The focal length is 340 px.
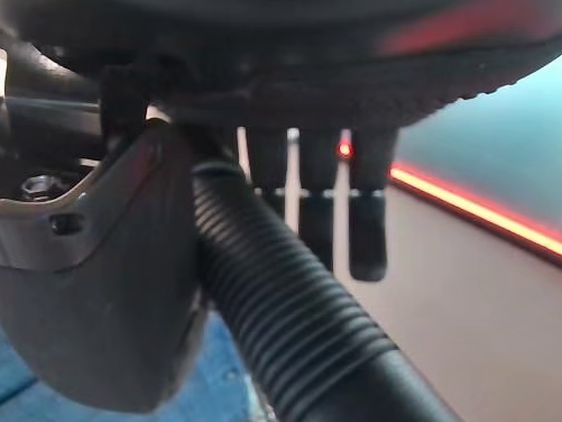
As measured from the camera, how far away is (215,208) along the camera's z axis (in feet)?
0.255

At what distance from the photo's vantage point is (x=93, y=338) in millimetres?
65

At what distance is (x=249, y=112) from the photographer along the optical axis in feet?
0.237

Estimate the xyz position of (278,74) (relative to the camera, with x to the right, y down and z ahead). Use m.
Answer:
(0.000, -0.023, 0.060)

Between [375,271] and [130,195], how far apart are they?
0.092 metres

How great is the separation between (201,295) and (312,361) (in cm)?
3.4

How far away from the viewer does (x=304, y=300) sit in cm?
6.4

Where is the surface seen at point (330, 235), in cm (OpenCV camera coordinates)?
(1.7, 0.9, 11.7)

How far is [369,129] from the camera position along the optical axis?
0.097m

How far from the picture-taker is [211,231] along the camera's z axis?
0.075 m

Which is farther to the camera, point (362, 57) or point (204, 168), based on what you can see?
point (204, 168)

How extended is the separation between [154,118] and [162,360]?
0.053m

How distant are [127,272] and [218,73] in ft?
0.128

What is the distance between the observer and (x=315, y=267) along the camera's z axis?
7.0 centimetres

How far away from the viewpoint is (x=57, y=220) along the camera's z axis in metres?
0.052

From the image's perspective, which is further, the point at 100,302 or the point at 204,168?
the point at 204,168

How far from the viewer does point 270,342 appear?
0.061m

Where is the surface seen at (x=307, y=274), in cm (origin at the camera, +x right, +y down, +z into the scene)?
(0.5, 1.3, 6.8)

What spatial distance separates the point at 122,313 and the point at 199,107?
0.043 metres
